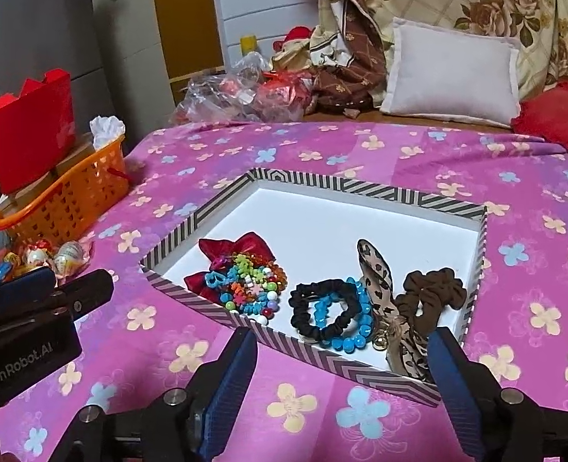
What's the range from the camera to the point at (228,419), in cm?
Around 8.0 cm

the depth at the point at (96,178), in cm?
Around 53.0 cm

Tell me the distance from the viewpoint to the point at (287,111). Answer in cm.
Around 82.0 cm

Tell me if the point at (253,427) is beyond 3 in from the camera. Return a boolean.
True

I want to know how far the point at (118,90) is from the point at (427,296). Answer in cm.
Around 183.9 cm

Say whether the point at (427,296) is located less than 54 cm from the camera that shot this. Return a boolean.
True

